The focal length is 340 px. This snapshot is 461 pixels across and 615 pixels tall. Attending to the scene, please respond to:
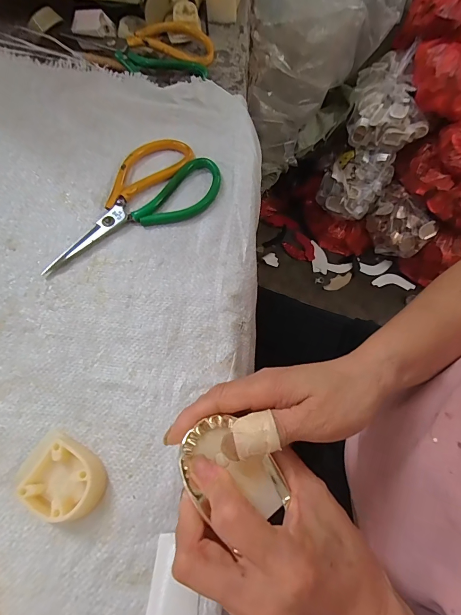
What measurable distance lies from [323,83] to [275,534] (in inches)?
39.23

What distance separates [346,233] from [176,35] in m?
0.814

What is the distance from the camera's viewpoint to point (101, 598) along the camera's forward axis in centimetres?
23.3

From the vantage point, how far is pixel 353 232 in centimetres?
109.9

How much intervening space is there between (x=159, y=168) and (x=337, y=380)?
29.2 cm

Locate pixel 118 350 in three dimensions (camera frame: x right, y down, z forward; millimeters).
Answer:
(-97, 37, 297)

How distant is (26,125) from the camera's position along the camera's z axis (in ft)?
1.264

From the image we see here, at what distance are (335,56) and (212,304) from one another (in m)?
0.828

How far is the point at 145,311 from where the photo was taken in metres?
0.309

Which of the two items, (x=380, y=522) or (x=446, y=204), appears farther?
(x=446, y=204)

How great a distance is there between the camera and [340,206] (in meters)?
1.021

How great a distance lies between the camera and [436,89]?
0.825m

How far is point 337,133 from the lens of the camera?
103.5 cm

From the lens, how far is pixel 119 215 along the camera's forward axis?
33.6 cm

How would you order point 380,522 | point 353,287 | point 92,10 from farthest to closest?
point 353,287 → point 92,10 → point 380,522

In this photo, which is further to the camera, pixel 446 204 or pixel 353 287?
pixel 353 287

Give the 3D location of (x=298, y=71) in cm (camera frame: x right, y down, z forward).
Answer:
(16.1, -55.6, 80.8)

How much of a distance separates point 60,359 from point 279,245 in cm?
95.1

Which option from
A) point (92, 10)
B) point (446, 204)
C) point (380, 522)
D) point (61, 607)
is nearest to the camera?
point (61, 607)

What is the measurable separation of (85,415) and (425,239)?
102.8 cm

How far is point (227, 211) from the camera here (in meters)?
0.349

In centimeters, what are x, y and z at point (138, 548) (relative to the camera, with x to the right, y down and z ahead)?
(-6.5, 17.1, 24.4)
